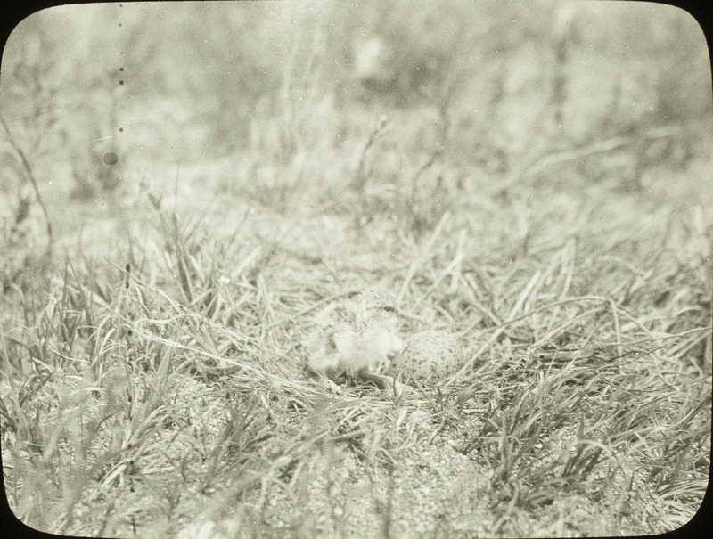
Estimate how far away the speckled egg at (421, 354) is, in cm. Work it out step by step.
Edge pixels: (391, 359), (463, 360)
Real size ≈ 4.3 cm
Apparent size = √((463 − 391)² + (360 − 359)²) = 72 px
Focal length ≈ 1510 px
Distance = focal length × real size / apparent size = 1510 × 4.3 / 72 = 90.2 cm
